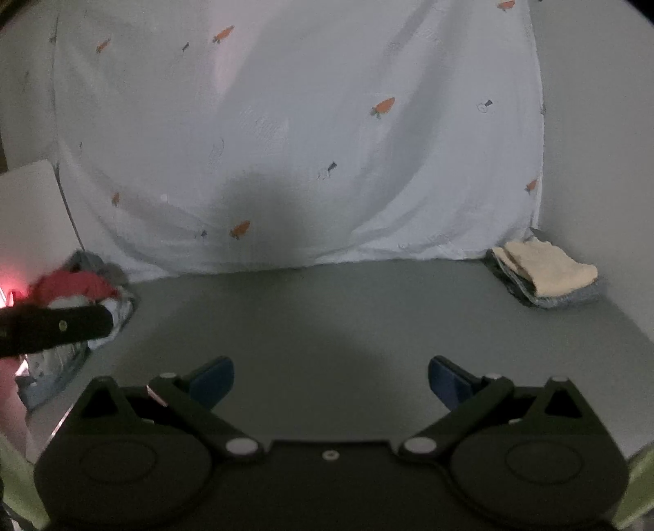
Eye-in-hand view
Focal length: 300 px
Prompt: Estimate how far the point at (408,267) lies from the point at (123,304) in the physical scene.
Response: 816 millimeters

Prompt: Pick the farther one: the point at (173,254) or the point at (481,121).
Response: the point at (173,254)

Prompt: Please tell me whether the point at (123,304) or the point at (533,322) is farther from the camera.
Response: the point at (123,304)

